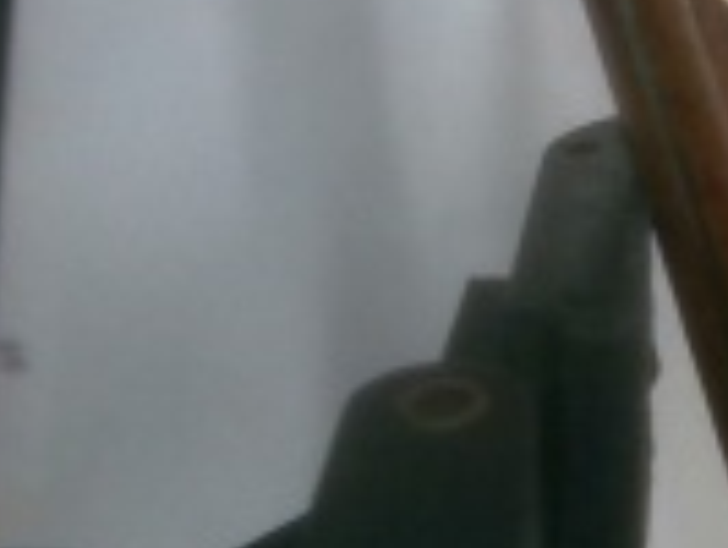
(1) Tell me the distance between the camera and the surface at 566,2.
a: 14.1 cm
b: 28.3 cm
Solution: a: 14.1 cm
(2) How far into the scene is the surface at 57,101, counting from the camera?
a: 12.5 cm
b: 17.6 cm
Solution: a: 12.5 cm
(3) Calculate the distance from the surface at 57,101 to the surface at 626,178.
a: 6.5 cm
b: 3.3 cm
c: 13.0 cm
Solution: a: 6.5 cm
